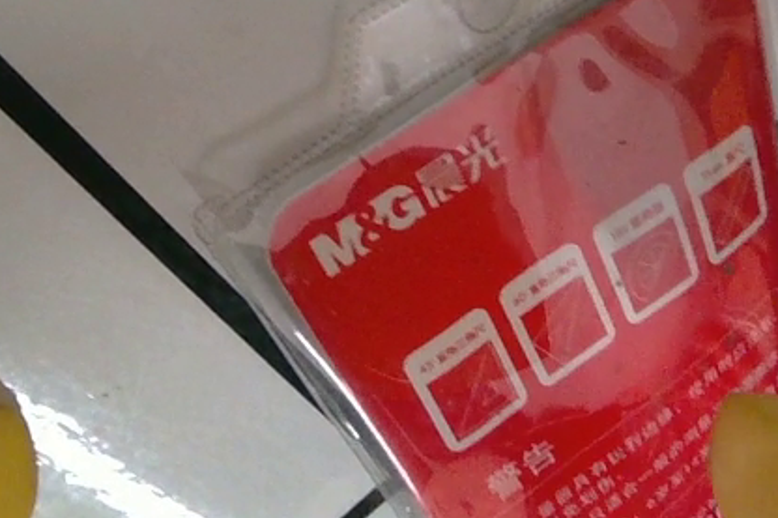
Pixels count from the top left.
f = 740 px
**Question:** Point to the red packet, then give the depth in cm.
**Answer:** 560,270, 10 cm

